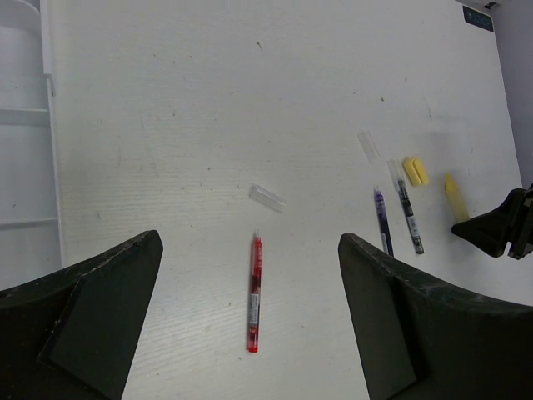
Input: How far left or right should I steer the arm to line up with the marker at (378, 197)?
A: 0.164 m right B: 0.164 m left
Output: A: 0.164 m right
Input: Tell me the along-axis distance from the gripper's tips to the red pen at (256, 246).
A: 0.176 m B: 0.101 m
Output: B: 0.101 m
